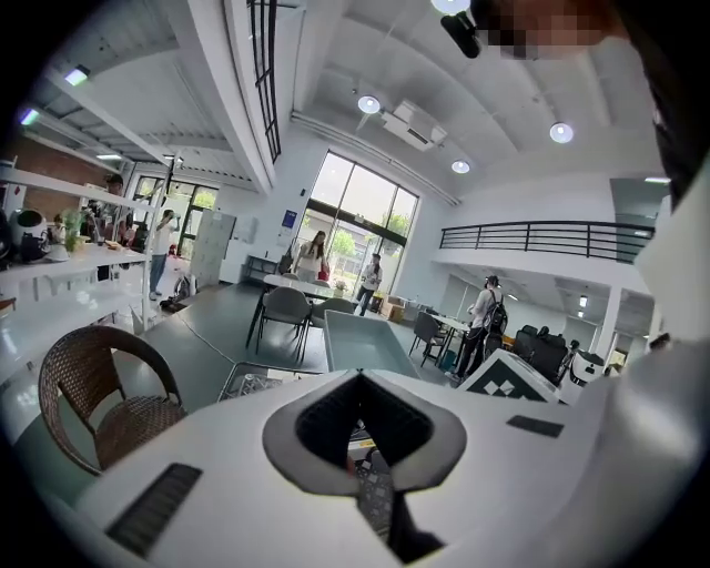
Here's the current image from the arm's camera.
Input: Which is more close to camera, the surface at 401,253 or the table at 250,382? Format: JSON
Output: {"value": "table at 250,382"}
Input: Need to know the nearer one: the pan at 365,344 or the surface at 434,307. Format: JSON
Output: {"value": "pan at 365,344"}
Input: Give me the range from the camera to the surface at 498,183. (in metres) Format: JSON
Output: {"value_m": 3.84}
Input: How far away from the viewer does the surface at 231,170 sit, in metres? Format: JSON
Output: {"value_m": 3.18}
